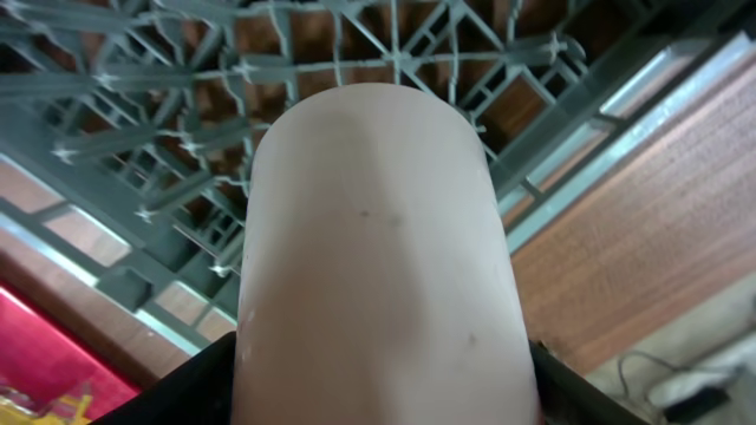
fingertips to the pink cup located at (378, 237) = 3.7 cm
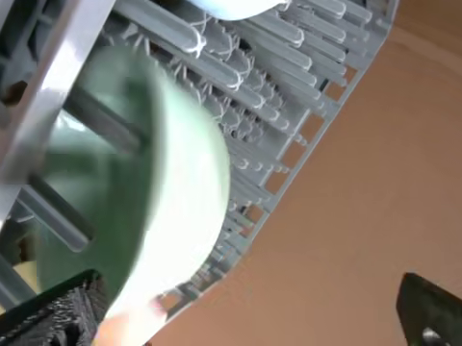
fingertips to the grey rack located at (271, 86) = 32.6 cm
